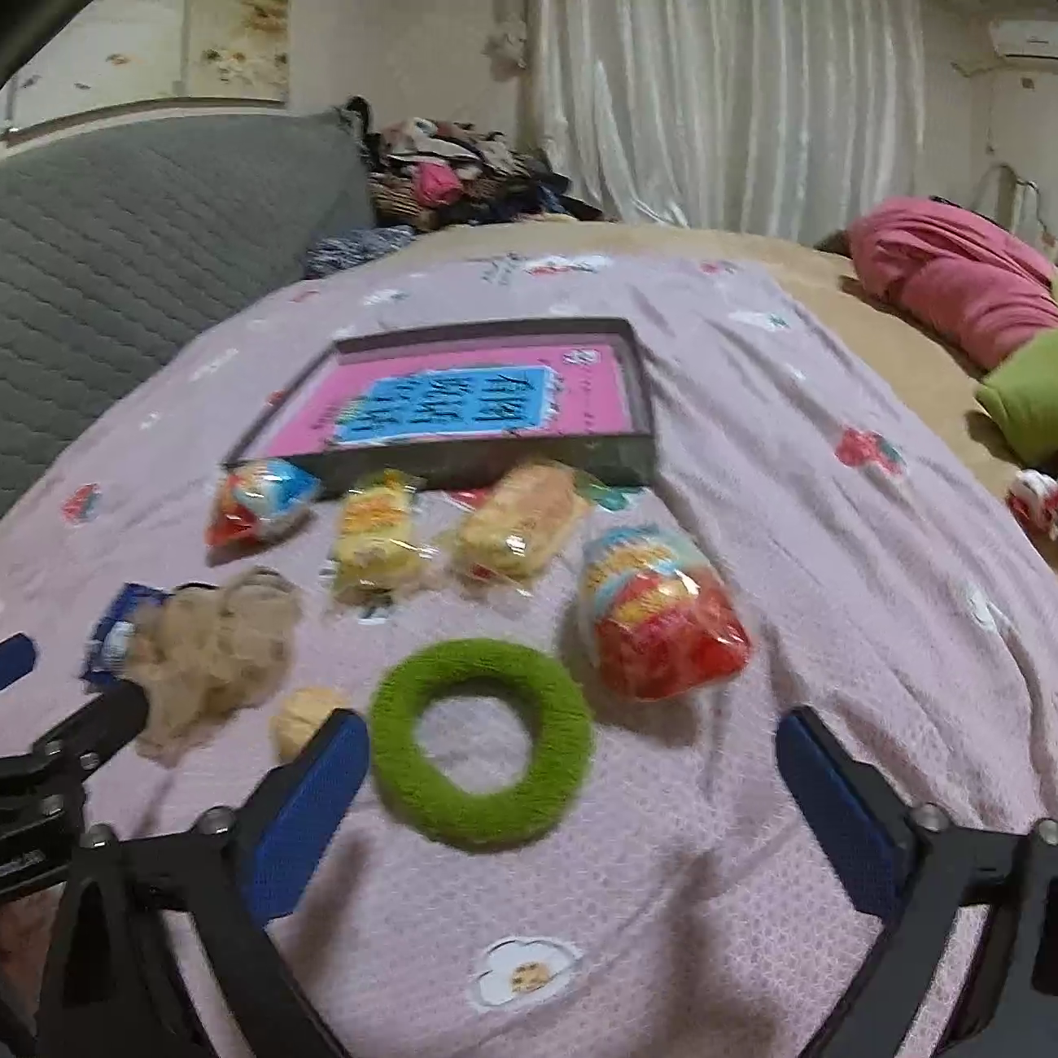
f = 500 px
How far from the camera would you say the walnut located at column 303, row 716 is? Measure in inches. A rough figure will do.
6 inches.
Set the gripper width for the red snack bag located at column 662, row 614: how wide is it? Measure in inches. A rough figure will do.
2 inches.
